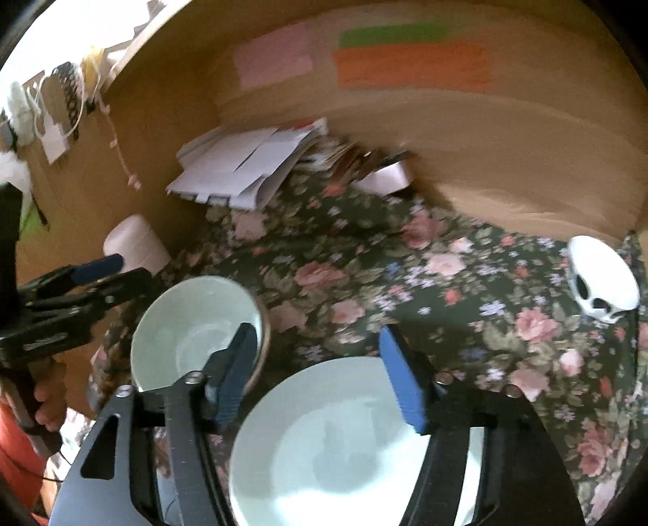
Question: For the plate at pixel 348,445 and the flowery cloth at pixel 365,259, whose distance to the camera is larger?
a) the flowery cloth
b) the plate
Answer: a

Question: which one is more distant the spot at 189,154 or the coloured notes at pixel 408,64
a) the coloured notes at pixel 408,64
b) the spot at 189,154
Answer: b

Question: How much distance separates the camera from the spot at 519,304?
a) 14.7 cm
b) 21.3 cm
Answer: b

